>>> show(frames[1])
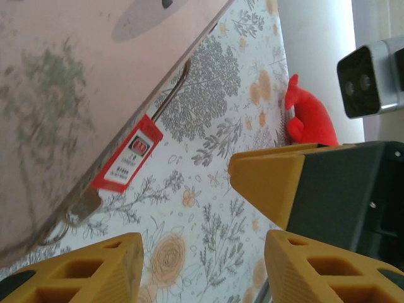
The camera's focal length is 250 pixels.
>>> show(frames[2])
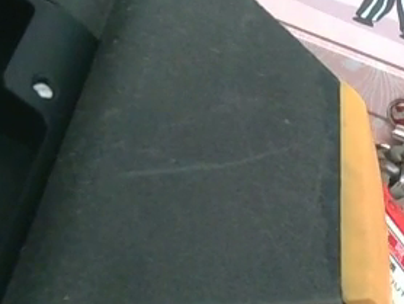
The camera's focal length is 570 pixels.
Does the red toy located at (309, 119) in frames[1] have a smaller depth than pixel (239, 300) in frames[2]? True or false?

false

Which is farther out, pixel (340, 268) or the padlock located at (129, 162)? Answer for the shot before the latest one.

padlock located at (129, 162)

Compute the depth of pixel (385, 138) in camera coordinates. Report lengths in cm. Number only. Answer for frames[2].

17.2

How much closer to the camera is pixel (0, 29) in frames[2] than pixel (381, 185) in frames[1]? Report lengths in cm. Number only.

4.4

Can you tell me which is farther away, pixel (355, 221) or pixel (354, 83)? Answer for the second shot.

pixel (354, 83)

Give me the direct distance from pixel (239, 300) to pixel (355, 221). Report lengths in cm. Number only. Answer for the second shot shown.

2.1

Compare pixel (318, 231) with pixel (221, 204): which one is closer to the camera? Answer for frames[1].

pixel (318, 231)

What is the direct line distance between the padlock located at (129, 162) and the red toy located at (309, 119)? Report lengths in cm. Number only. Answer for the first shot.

35.8

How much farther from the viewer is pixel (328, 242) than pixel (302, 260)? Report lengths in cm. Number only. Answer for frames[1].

4.4

